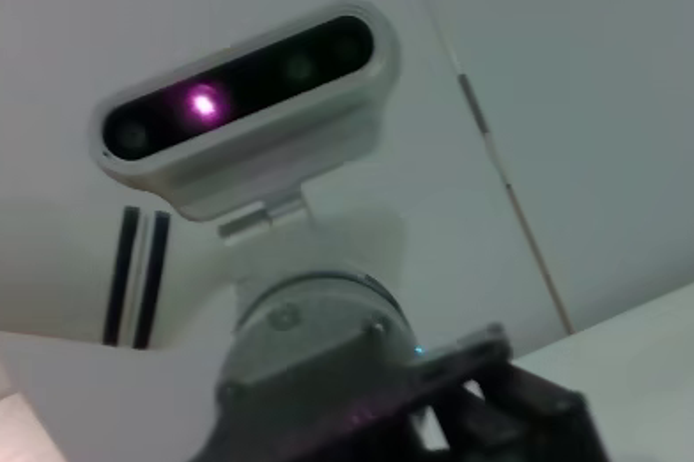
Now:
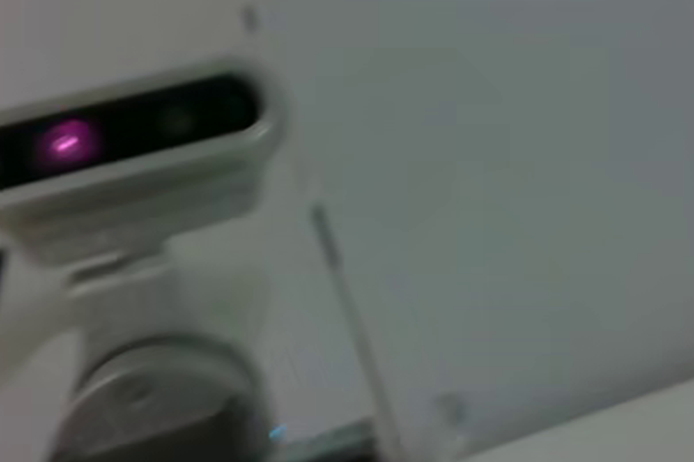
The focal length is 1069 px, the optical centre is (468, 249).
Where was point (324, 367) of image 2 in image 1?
[483, 234]
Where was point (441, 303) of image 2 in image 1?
[593, 161]
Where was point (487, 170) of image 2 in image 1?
[631, 20]
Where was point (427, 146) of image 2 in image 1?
[567, 1]
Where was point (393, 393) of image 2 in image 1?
[553, 254]
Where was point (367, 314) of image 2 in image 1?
[520, 179]
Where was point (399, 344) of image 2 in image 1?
[554, 205]
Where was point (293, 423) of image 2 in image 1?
[458, 290]
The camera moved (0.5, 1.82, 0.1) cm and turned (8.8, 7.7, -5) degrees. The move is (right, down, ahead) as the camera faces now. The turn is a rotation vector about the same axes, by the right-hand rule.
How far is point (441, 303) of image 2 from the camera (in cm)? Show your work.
In image 1: (593, 161)
Lens distortion: small
Corrected for the turn = (593, 161) rotated by (-8.8, -7.7, 5) degrees = (449, 330)
Shift in y = 330 − 303 = 27 px
Pixels from centre = 330 − 249 = 81 px
Depth = (focal length × move down − pixels from centre × move ahead) / shift = (1069 × 1.82 − 81 × 0.1) / 27 = (1945.58 − 8.1) / 27 = 1937.48 / 27 = 71.8 cm
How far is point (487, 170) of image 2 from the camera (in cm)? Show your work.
In image 1: (631, 20)
Lens distortion: small
Corrected for the turn = (631, 20) rotated by (-8.8, -7.7, 5) degrees = (496, 198)
Shift in y = 198 − 170 = 28 px
Pixels from centre = 198 − 249 = -51 px
Depth = (focal length × move down − pixels from centre × move ahead) / shift = (1069 × 1.82 − (-51) × 0.1) / 28 = (1945.58 − (-5.1)) / 28 = 1950.68 / 28 = 69.7 cm
